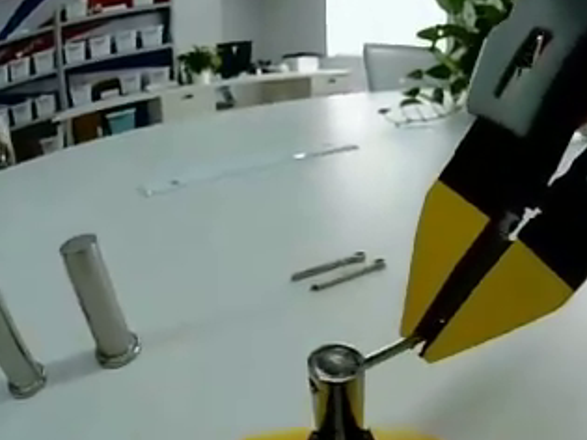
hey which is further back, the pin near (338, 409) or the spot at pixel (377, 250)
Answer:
spot at pixel (377, 250)
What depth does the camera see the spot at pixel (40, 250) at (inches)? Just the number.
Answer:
13
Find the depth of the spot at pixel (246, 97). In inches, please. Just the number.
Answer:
174
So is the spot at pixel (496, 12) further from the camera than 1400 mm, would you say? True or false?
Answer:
false
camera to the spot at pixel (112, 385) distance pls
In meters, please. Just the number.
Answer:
0.16
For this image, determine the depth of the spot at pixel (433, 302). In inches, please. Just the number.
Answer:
4
